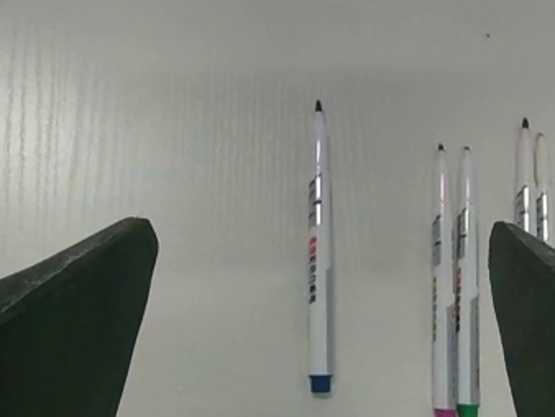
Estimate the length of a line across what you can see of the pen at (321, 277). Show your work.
True span ~ 13.4 cm
Edge pixels: (321, 104), (321, 394)
Apparent span = 394 - 104 = 290 px
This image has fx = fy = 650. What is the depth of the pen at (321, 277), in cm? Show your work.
Distance = focal length * true span / apparent span = 650 * 13.4 / 290 = 30.0 cm
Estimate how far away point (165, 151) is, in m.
0.294
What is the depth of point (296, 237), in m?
0.297
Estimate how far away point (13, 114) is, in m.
0.283
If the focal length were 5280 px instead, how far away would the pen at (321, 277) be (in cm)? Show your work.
Distance = focal length * true span / apparent span = 5280 * 13.4 / 290 = 244.0 cm
